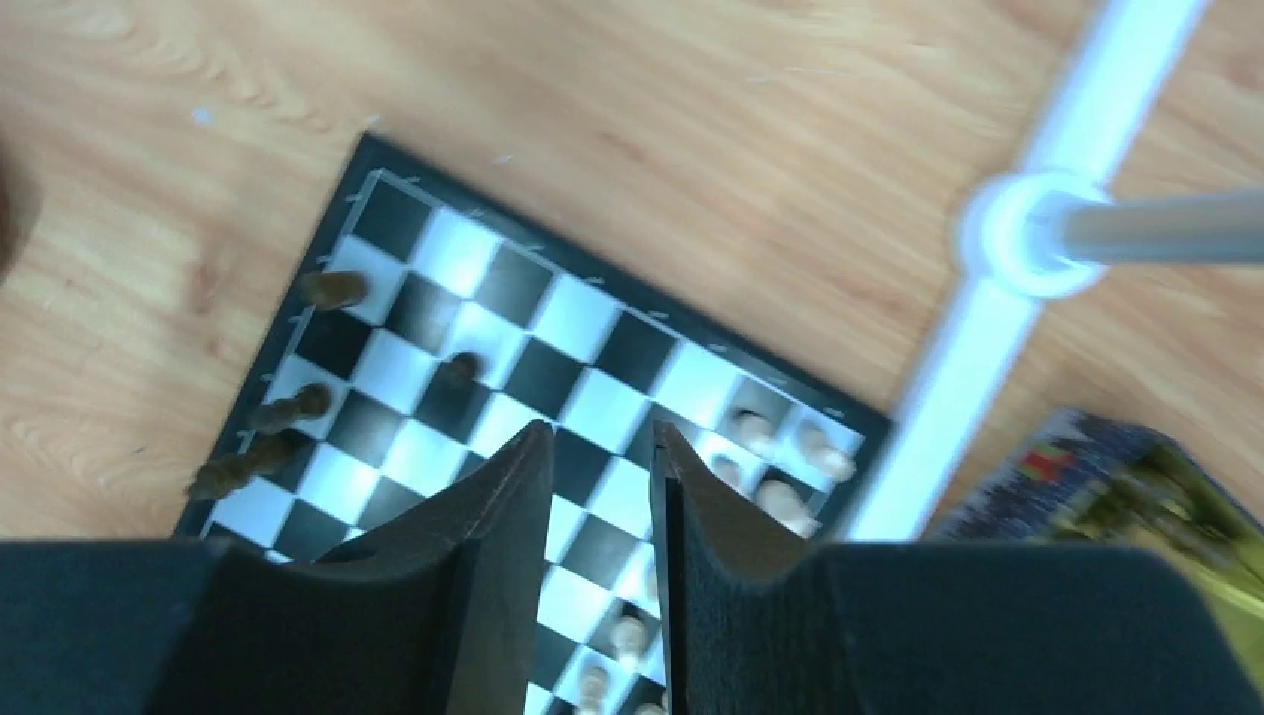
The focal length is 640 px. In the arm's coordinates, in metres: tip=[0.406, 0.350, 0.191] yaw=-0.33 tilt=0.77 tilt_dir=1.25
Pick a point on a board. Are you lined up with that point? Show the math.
Board: at (602, 361)
Going straight down, the gripper lands at: (616, 365)
Offset right in the picture ≈ -0.006 m
Offset up in the picture ≈ 0.002 m
Picture right, in the arm's axes = (cos(yaw), sin(yaw)) = (cos(-0.33), sin(-0.33)) = (0.946, -0.324)
Picture up, in the arm's axes = (-sin(yaw), cos(yaw)) = (0.324, 0.946)
Move = offset right × picture right + offset up × picture up = -0.006 × (0.946, -0.324) + 0.002 × (0.324, 0.946) = (-0.005, 0.004) m
Target = tip + move = (0.406, 0.350) + (-0.005, 0.004) = (0.401, 0.354) m
Length of the move = √((-0.005)² + 0.004²) = 0.006 m
Lined up (within 0.02 m)? 0.006 < 0.02, so yes
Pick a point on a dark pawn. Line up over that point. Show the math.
Dark pawn: at (336, 289)
Going straight down, the gripper lands at: (616, 365)
Offset right in the picture ≈ -0.117 m
Offset up in the picture ≈ 0.035 m
Picture right, in the arm's axes = (cos(yaw), sin(yaw)) = (cos(-0.33), sin(-0.33)) = (0.946, -0.324)
Picture up, in the arm's axes = (-sin(yaw), cos(yaw)) = (0.324, 0.946)
Move = offset right × picture right + offset up × picture up = -0.117 × (0.946, -0.324) + 0.035 × (0.324, 0.946) = (-0.099, 0.071) m
Target = tip + move = (0.406, 0.350) + (-0.099, 0.071) = (0.307, 0.421) m
Length of the move = √((-0.099)² + 0.071²) = 0.122 m
Lined up before the move (within 0.02 m)? 0.122 ≥ 0.02, so no
